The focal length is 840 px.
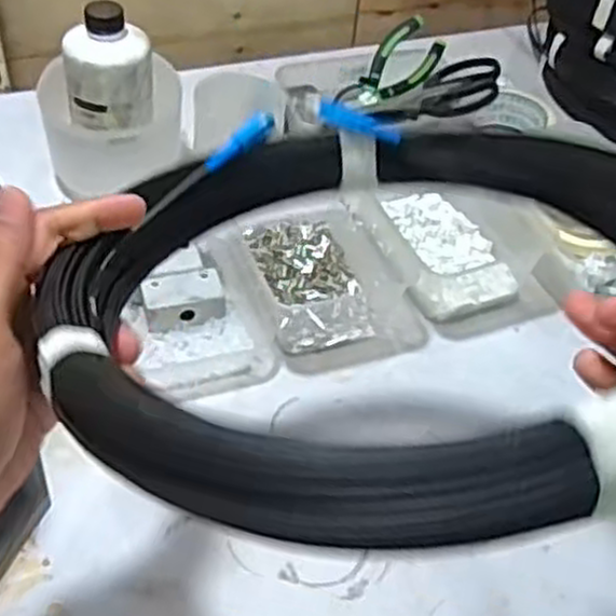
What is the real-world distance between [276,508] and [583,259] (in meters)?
0.472

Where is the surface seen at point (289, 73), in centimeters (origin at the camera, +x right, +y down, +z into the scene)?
(-1.8, -22.9, 82.5)

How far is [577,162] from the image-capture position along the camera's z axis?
0.413 m

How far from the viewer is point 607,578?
53.8cm

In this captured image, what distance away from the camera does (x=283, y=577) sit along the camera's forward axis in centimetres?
52.4

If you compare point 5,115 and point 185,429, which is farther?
point 5,115

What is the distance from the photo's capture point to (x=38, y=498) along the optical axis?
0.534 m

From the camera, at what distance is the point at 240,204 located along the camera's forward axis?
0.450 metres

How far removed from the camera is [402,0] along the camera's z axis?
110.5 centimetres

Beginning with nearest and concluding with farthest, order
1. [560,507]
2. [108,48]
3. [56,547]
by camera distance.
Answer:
[560,507] → [56,547] → [108,48]

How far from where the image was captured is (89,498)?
1.822 ft

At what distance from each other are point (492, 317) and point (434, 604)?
260 mm

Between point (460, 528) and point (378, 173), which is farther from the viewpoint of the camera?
point (378, 173)

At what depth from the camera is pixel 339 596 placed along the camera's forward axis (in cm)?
51.9

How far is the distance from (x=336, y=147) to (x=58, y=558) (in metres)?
0.306

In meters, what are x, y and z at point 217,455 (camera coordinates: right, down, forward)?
(-0.029, 0.048, 0.270)

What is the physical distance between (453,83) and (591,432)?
0.577 metres

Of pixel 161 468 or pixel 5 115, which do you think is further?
pixel 5 115

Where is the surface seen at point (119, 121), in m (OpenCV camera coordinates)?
(-0.157, -0.155, 0.696)

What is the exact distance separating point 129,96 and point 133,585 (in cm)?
38.7

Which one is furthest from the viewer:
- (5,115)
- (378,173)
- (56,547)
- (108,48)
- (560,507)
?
(5,115)

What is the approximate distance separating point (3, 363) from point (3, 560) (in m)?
0.260

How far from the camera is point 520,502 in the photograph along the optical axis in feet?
0.840
